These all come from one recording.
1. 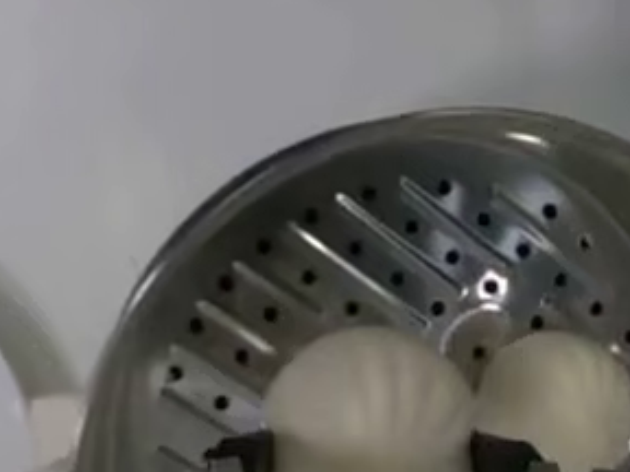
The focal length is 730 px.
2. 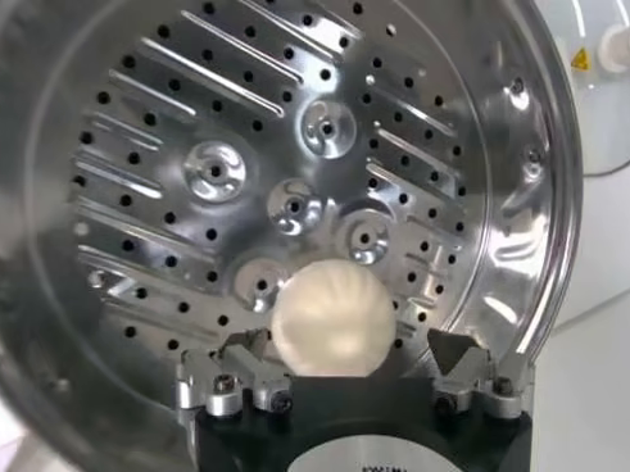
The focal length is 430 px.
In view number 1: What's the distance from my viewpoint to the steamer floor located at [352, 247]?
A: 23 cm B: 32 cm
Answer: B: 32 cm
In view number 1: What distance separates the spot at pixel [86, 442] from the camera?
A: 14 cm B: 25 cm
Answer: B: 25 cm
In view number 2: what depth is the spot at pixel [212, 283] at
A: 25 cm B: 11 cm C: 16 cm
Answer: A: 25 cm
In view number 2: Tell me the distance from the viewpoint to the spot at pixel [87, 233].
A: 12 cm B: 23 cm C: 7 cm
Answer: B: 23 cm
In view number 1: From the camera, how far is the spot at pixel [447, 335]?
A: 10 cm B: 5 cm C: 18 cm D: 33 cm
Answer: D: 33 cm
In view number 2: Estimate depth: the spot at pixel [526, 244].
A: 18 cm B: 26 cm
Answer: B: 26 cm
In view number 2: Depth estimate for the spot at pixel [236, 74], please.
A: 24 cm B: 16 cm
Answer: A: 24 cm
